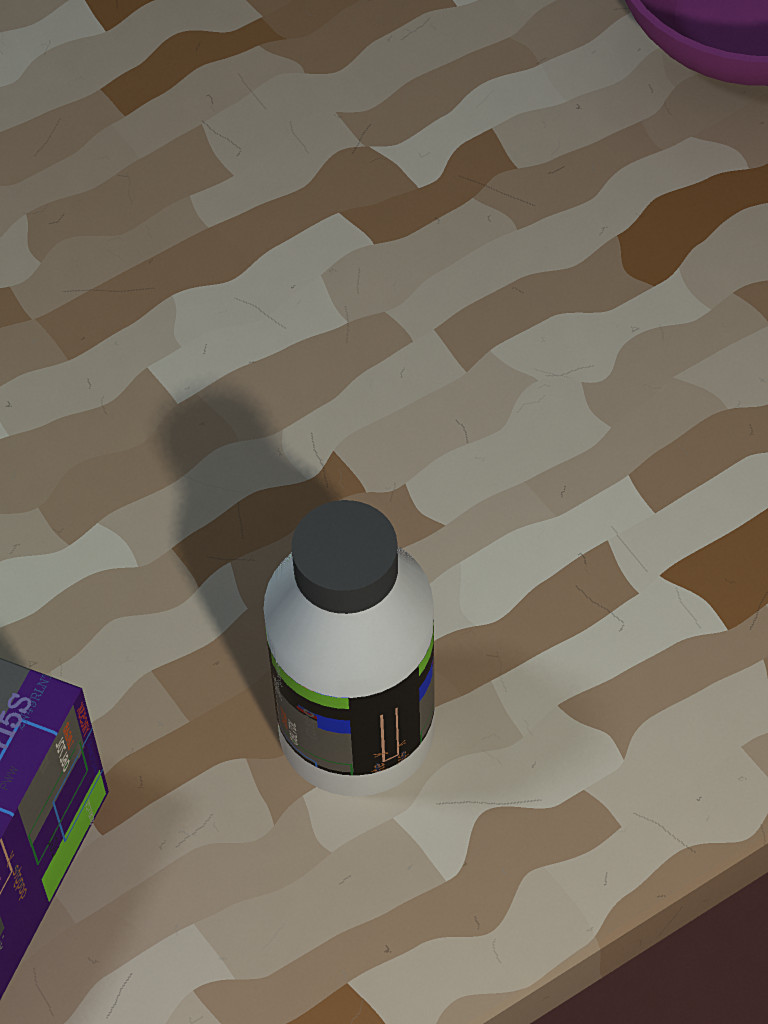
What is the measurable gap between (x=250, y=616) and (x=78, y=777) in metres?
0.095

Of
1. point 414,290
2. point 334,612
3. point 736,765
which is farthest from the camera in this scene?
point 414,290

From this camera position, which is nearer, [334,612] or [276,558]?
[334,612]

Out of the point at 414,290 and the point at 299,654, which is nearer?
the point at 299,654

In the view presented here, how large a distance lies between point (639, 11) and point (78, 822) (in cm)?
36.0

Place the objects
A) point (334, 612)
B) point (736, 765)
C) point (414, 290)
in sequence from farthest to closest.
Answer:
point (414, 290)
point (736, 765)
point (334, 612)

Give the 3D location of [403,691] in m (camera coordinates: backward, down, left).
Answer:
(-0.758, 0.053, -0.006)

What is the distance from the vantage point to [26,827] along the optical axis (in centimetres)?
74.2

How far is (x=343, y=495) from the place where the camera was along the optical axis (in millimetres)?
865

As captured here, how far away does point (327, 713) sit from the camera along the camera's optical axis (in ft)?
2.493

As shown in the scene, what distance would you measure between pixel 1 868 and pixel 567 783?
0.601 feet

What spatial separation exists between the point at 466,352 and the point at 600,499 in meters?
0.075

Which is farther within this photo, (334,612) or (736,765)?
(736,765)

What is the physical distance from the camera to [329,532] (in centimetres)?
72.7

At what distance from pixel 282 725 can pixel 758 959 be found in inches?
39.08

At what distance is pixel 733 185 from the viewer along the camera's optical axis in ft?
3.058

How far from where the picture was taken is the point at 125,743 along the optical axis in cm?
81.7

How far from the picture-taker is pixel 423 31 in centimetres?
97.5

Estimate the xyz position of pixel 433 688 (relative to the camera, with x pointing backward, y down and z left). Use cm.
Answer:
(-78.9, 5.4, -1.5)

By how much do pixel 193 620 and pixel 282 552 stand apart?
0.126 feet

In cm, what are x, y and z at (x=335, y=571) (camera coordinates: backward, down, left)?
(-72.0, 1.7, 1.4)

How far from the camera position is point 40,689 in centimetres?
74.8

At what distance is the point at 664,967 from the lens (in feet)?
5.627
